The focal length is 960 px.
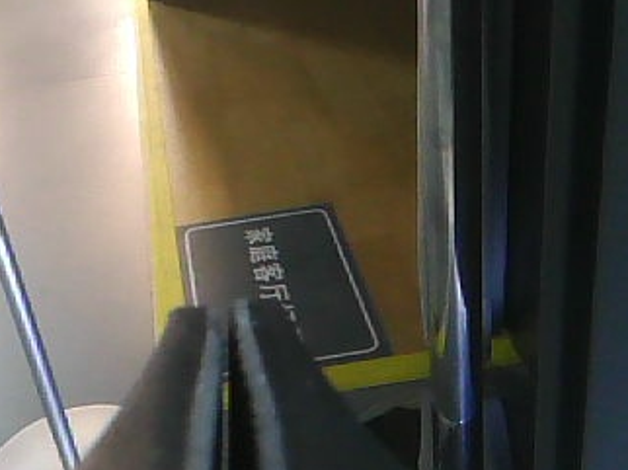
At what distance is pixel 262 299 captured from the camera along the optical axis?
165.0cm

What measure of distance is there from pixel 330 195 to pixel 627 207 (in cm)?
155.7

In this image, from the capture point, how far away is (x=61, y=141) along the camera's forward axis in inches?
85.98

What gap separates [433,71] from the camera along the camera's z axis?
964mm

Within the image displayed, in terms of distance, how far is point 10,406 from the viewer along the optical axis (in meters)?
1.454

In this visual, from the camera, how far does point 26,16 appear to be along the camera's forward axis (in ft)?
9.515

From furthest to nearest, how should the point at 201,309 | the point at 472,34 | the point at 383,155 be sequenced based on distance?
1. the point at 383,155
2. the point at 472,34
3. the point at 201,309

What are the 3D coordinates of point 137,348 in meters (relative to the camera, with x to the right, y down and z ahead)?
(-0.284, 0.182, 1.559)

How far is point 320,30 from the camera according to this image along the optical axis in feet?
8.661

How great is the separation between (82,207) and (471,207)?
43.09 inches

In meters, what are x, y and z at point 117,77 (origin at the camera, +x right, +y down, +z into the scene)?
(-0.511, -0.411, 2.453)

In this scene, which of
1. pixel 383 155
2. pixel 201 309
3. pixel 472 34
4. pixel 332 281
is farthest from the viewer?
pixel 383 155

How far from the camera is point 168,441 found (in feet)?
0.279

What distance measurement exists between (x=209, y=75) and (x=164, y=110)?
0.672 ft

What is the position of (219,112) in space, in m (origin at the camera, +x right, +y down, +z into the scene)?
(-0.223, -0.292, 2.265)

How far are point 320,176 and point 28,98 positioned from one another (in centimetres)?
88.3

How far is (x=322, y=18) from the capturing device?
2.707 meters

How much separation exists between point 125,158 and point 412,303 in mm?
782

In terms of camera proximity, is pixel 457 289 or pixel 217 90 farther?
pixel 217 90

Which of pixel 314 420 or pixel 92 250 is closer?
pixel 314 420

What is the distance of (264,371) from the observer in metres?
0.098

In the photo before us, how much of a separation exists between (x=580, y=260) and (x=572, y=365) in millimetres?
56

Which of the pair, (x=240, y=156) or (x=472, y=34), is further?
(x=240, y=156)
